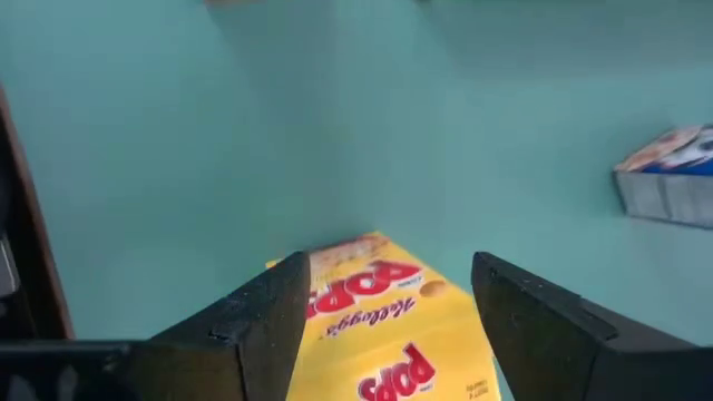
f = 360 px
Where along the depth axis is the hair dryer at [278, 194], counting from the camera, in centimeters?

no hair dryer in view

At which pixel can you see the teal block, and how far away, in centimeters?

not in frame

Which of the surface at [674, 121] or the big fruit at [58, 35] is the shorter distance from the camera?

not in frame

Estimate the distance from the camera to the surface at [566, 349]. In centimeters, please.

6.5 centimetres

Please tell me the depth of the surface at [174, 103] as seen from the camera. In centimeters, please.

19.3 centimetres

